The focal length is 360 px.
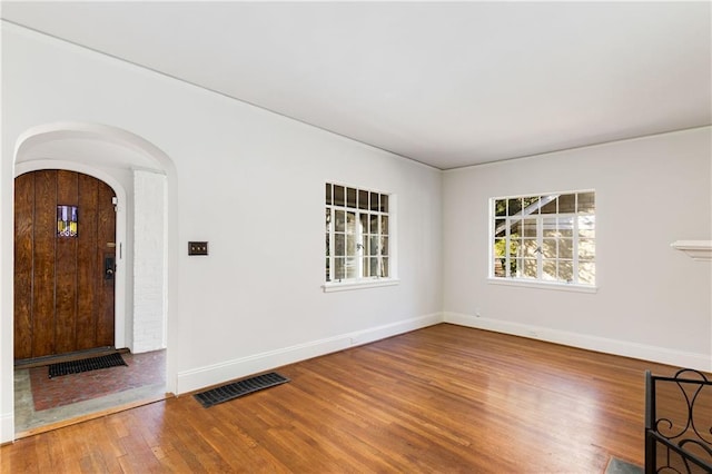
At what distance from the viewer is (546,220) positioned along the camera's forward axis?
5.39 meters

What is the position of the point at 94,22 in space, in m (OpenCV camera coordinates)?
(-1.77, -1.44, 2.41)

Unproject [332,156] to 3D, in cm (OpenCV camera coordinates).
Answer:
(-31, -103, 458)

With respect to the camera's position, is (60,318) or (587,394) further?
(60,318)

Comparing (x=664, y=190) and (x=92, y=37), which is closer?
(x=92, y=37)

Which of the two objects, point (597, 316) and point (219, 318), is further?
point (597, 316)

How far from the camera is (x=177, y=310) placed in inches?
126

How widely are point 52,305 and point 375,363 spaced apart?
4013 mm

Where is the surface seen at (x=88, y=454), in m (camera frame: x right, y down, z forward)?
(-1.71, 1.39, 2.29)

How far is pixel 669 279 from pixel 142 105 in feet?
19.5

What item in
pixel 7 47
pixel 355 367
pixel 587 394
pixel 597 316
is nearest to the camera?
pixel 7 47

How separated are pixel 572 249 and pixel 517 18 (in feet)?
12.8

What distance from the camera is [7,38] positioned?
241cm

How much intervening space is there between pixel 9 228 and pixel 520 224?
19.5 feet

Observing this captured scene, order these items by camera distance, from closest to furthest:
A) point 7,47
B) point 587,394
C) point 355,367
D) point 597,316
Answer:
1. point 7,47
2. point 587,394
3. point 355,367
4. point 597,316

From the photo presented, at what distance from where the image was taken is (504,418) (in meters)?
2.82

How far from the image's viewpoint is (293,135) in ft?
13.5

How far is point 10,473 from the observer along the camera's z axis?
2.07 meters

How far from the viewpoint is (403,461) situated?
226cm

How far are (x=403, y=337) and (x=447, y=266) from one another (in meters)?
1.75

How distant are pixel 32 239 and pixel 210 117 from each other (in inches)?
113

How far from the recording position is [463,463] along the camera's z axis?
225 cm

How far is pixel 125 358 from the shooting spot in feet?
14.1
